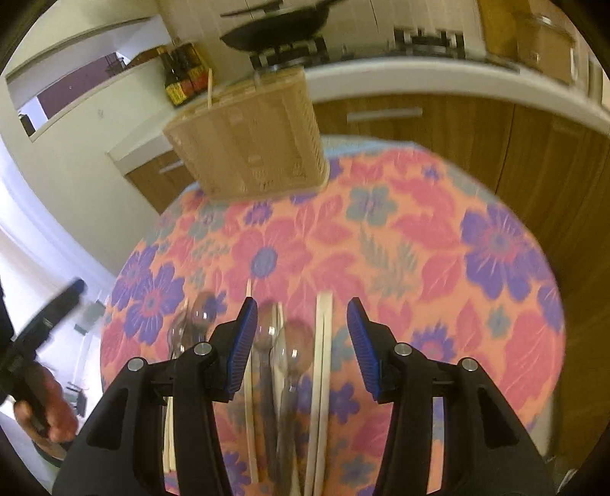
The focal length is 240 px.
> is pixel (315, 448) behind pixel (194, 292) depth-wise
No
> Pick the nearer of pixel (289, 403) and pixel (198, 64).
Pixel (289, 403) sits closer.
> How far is pixel (198, 64) located from pixel (239, 197)?
~78.4 cm
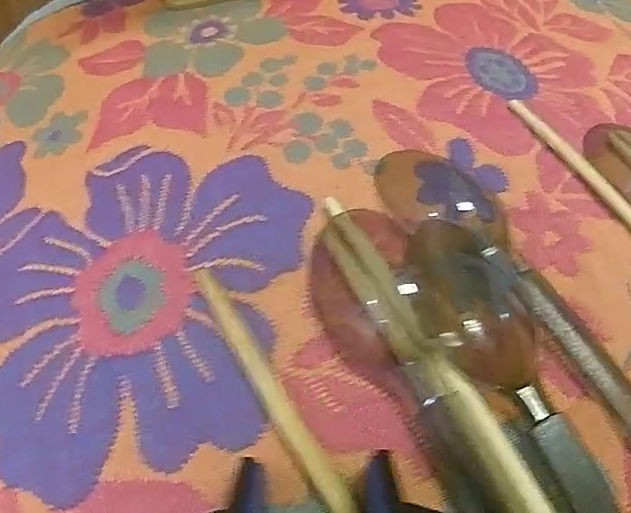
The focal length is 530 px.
> is pixel (462, 424) behind pixel (623, 146) depth-wise
No
> Pick the nearer of pixel (272, 259) and pixel (260, 402).
Pixel (260, 402) sits closer.
> How far is pixel (260, 402) located from pixel (272, 259)?
~4.5 cm
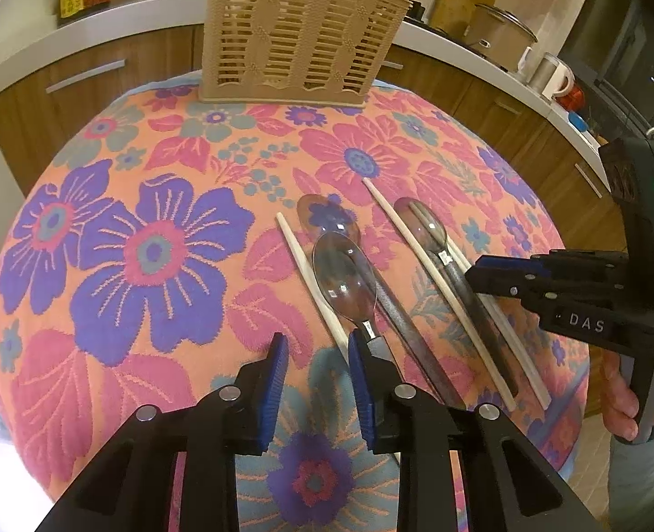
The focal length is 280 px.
> is pixel (124, 276) behind pixel (455, 191) depth-wise
No
> Pick the nearer of pixel (496, 252) and pixel (101, 220).
Pixel (101, 220) sits closer.
> How far is pixel (124, 276) located from pixel (470, 318)?
~21.3 cm
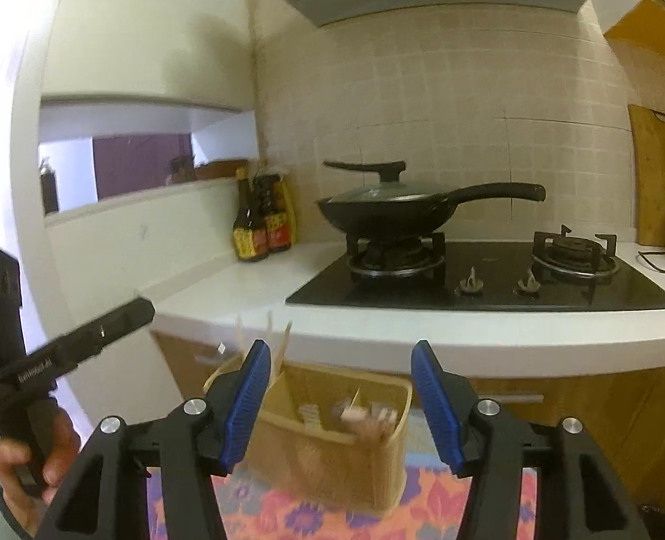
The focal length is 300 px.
> is pixel (215, 74) behind pixel (419, 309) depth-wise
Yes
> Pick the nearer of pixel (427, 121) and pixel (561, 336).
Pixel (561, 336) sits closer.
> How far is pixel (361, 390) located from pixel (288, 320)?
~22.2 cm
